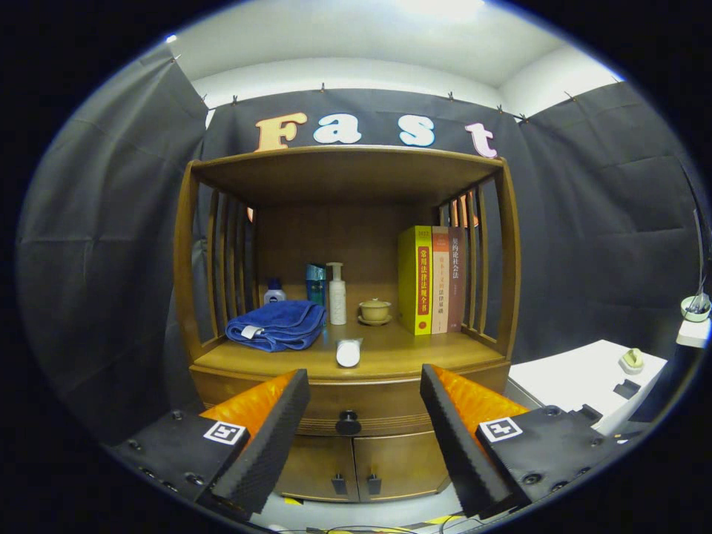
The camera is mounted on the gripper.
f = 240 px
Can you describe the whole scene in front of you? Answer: A wooden cabinet stands in front of dark cloth curtains, with large letters spelling "Fast" above it. Its open shelf holds a folded blue towel, some bottles, a small lidded cup and a row of thick books, with a drawer and two doors below. My two gripper fingers, with orange inner parts, reach in from the bottom of the view.
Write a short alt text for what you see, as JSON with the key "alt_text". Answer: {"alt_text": "Fisheye view past two gripper fingers toward a wooden cabinet holding books, bottles, a lidded cup and a blue towel"}
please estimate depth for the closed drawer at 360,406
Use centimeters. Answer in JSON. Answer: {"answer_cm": 31.5}
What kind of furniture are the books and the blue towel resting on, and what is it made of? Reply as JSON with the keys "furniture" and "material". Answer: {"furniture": "cabinet with an open shelf", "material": "wood"}
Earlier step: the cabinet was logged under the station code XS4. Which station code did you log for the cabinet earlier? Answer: The cabinet was logged under station code XS4.
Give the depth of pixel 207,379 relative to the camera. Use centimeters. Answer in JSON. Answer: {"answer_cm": 31.2}
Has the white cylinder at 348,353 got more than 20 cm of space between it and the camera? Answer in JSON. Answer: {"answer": true}
